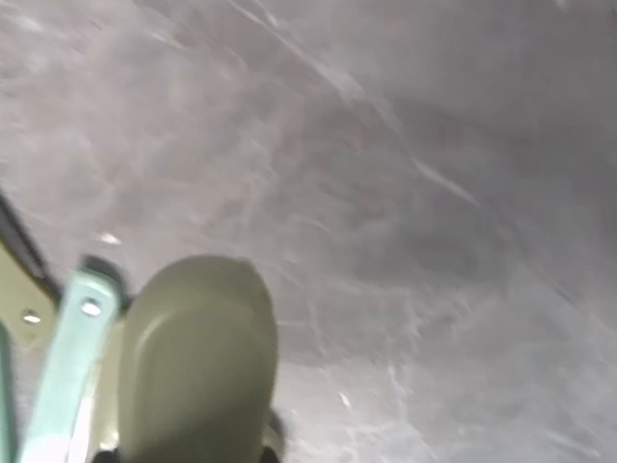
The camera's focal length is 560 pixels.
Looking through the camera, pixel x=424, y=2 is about 7.8 inches away.
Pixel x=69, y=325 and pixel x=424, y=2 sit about 6.6 inches from each other.
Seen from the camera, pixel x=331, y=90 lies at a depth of 7.9 inches.
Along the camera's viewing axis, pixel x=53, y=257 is 8.2 inches out.
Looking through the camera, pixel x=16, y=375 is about 8.4 inches away.
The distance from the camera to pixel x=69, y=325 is 8.2 inches.
